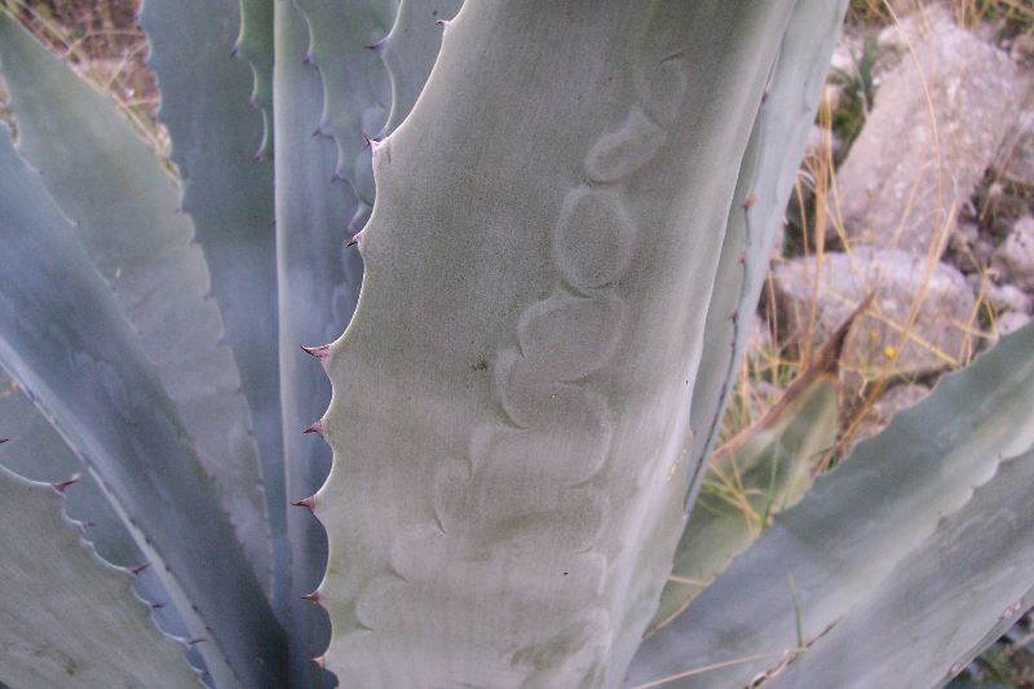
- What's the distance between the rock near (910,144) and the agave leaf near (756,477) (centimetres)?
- About 81.1 centimetres
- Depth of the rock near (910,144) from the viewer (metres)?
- About 2.067 metres
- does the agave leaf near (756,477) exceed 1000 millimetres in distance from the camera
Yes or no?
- Yes
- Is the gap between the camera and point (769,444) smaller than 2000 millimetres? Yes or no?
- Yes
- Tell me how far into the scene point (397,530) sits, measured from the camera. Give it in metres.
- About 0.981 metres
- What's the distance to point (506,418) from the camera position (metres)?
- About 0.940 metres
